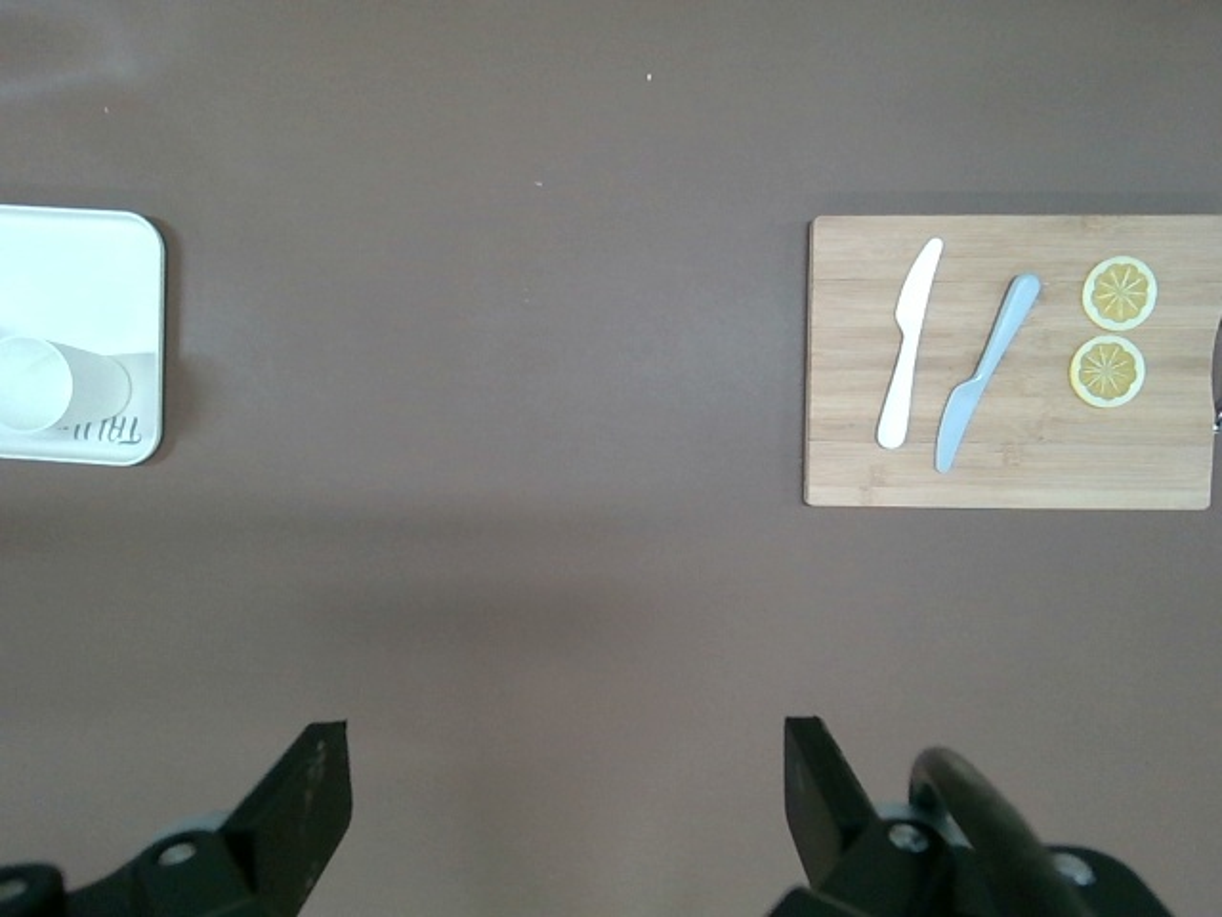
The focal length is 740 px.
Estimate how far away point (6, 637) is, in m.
0.674
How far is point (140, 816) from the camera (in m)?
0.679
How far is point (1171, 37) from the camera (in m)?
0.592
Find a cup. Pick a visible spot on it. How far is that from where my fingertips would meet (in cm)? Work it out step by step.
Where the fingertips would meet: at (566, 730), depth ≈ 16.4 cm
Cup: at (52, 383), depth ≈ 59.6 cm
Ahead = object depth - fingertip depth = 59.6 - 16.4 = 43.2 cm
Right of the fingertips ≈ -44.7 cm
Down from the fingertips ≈ -12.4 cm
Distance = √(ahead² + right² + down²) = √(43.2² + (-44.7)² + (-12.4)²) = 63.4 cm
